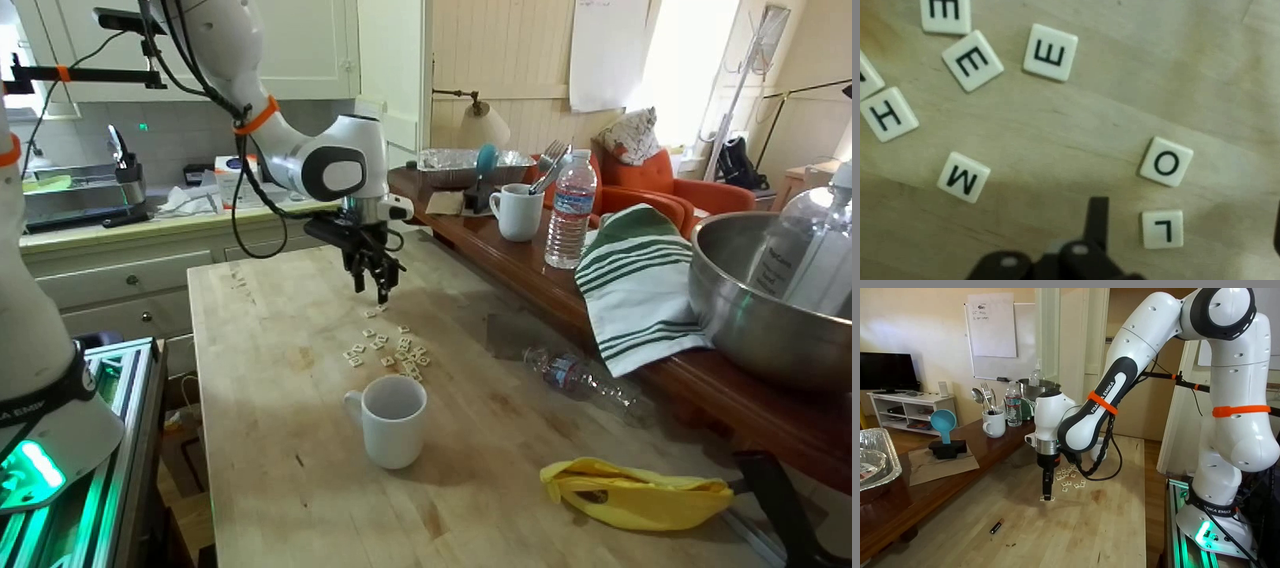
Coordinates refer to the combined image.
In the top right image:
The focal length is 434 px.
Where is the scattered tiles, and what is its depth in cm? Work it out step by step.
Position in the image: (889, 115)
Edges: (876, 94), (900, 135)
Apparent size = sqrt((900 - 876)^2 + (135 - 94)^2) = 48 px
Real size: about 1.9 cm
Distance from the camera = focal length * real size / apparent size = 434 * 1.9 / 48 = 17.2 cm
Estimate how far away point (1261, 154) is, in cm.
19.2
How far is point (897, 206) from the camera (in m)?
0.20
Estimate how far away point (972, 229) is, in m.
0.21
